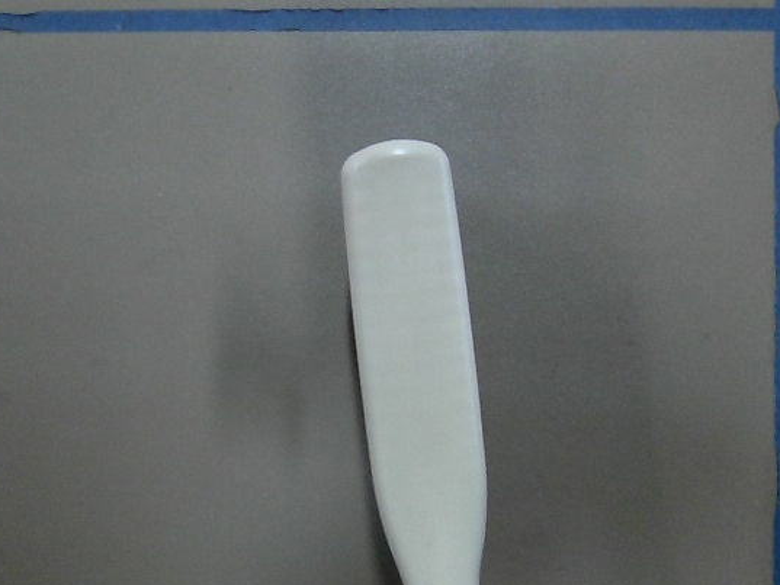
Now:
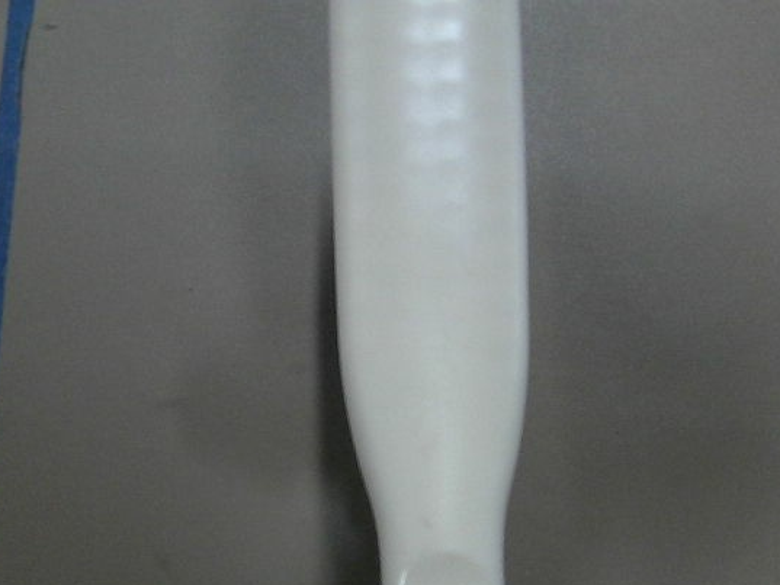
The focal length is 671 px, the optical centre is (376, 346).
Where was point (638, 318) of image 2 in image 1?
hidden
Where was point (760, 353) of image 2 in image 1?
hidden
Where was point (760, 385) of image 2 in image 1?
hidden
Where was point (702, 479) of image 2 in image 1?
hidden
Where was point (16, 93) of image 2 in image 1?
out of view
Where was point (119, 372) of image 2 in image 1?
out of view
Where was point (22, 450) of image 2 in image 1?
out of view
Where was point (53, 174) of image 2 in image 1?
out of view
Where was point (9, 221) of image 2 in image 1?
out of view
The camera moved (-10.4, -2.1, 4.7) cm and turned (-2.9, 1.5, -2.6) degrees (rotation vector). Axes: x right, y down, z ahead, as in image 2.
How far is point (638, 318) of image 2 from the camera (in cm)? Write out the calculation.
Match in image 1: hidden, so can't triangulate
Depth by eye ~ 23.9 cm
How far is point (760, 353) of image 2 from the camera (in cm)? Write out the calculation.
Match in image 1: hidden, so can't triangulate
Depth by eye ~ 23.6 cm
